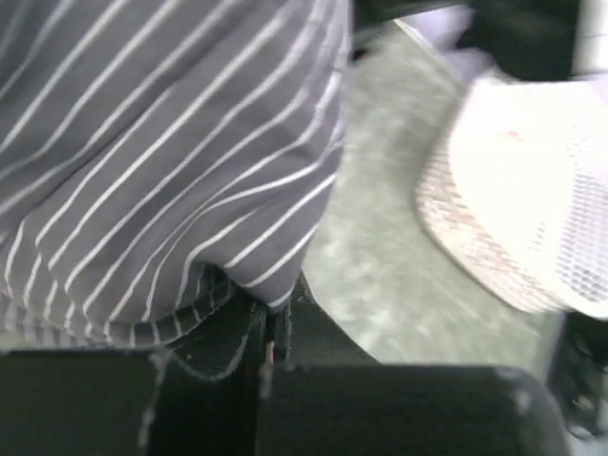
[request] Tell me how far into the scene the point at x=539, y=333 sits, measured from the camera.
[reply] 52.4 cm
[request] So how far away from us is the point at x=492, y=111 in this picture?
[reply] 63.7 cm
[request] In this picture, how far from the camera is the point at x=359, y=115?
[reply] 52.9 cm
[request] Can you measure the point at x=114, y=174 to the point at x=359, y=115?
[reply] 45.9 cm
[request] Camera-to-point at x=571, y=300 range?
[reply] 43.8 cm
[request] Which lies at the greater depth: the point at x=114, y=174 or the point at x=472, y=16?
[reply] the point at x=472, y=16
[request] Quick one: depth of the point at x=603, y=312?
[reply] 44.9 cm
